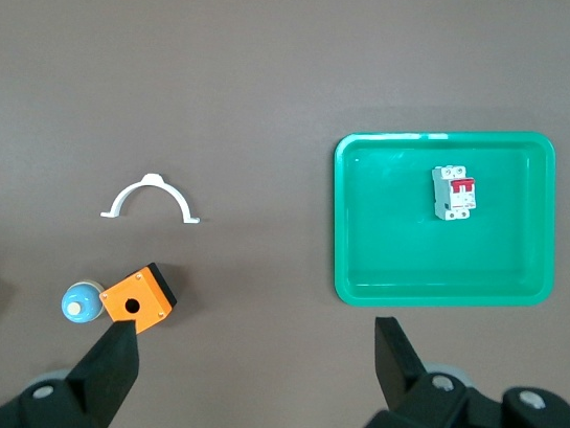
[request] how wide the green tray is? I need it in mm.
[reply] about 328 millimeters
[request] Camera-to-green tray range? I need it in mm.
[reply] about 637 millimeters
[request] what is distance of the white curved clip to the camera
I need it in mm.
[reply] about 627 millimeters
